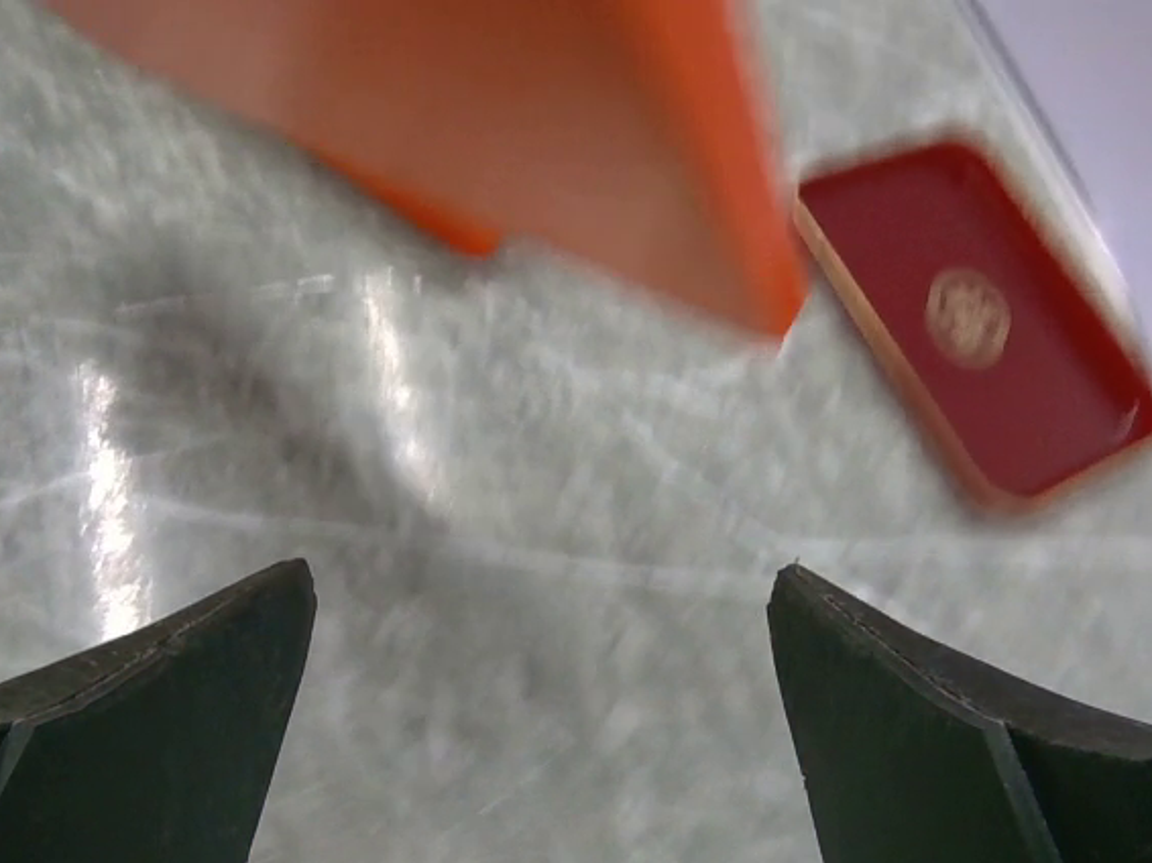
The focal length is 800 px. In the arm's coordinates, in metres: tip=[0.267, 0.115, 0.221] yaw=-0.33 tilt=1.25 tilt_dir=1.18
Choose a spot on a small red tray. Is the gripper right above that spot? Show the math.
Small red tray: at (1028, 391)
Going straight down, the gripper lands at: (460, 703)
Offset right in the picture ≈ 0.331 m
Offset up in the picture ≈ 0.188 m
Picture right, in the arm's axes = (cos(yaw), sin(yaw)) = (cos(-0.33), sin(-0.33)) = (0.946, -0.324)
Picture up, in the arm's axes = (-sin(yaw), cos(yaw)) = (0.324, 0.946)
Move = offset right × picture right + offset up × picture up = 0.331 × (0.946, -0.324) + 0.188 × (0.324, 0.946) = (0.374, 0.071) m
New position = tip + move = (0.267, 0.115) + (0.374, 0.071) = (0.641, 0.186) m
Length of the move = √(0.374² + 0.071²) = 0.381 m
Lined up (within 0.02 m)? 0.381 ≥ 0.02, so no
